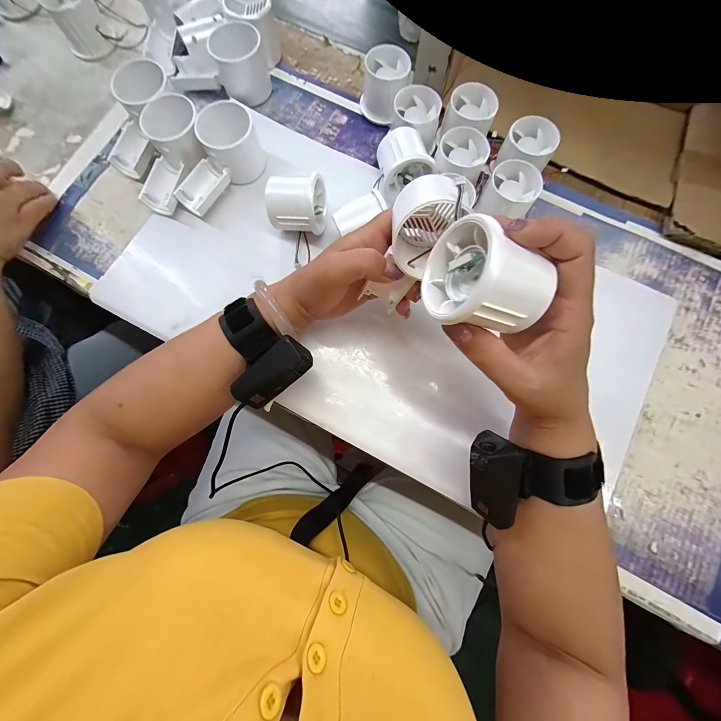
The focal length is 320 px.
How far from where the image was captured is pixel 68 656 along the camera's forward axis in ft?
0.463

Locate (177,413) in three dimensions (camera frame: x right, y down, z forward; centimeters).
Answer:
(-15.6, 4.5, 26.9)

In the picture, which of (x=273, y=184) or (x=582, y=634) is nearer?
(x=582, y=634)

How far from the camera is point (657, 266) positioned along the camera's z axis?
34.6cm

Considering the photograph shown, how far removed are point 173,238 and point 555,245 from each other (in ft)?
1.238

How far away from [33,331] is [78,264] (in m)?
0.328

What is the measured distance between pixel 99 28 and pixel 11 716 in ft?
2.112

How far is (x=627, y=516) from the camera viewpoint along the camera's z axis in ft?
0.968

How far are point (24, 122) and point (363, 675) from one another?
67.1 centimetres

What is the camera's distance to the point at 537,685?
0.227m

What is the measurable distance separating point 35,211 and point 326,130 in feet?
1.101

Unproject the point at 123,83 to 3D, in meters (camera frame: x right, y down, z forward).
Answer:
(-0.262, -0.306, 0.351)

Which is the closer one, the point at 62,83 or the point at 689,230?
the point at 689,230

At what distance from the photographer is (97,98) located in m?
0.403

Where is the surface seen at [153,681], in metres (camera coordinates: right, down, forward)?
(-0.095, 0.148, 0.146)

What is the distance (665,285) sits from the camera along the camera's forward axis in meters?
0.341

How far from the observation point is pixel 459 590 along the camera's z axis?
15.76 inches

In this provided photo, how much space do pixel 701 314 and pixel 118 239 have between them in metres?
0.641

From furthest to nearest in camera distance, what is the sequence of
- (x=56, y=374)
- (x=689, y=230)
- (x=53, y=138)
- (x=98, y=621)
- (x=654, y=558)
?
(x=56, y=374) > (x=53, y=138) > (x=689, y=230) > (x=654, y=558) > (x=98, y=621)

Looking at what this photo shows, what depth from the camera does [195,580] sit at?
0.647ft

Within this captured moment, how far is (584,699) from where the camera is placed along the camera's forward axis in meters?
0.210

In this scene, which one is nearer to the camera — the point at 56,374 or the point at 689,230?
the point at 689,230

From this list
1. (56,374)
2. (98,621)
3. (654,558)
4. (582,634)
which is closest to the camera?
(98,621)
